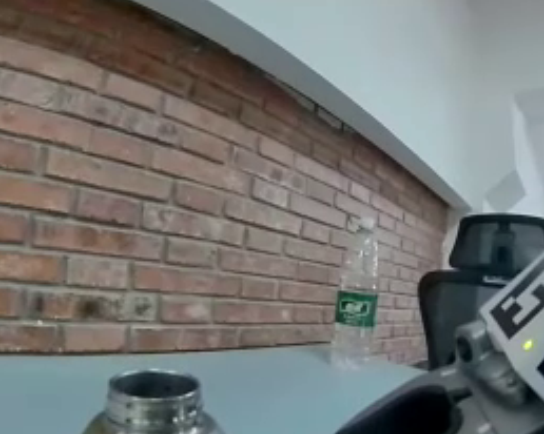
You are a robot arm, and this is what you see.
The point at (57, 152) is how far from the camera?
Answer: roughly 51 centimeters
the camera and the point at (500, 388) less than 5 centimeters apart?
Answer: no
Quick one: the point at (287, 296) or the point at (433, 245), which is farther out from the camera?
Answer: the point at (433, 245)
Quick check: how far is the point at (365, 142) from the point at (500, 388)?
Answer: roughly 100 centimeters
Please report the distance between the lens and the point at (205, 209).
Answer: roughly 67 centimeters
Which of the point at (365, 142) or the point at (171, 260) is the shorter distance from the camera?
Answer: the point at (171, 260)
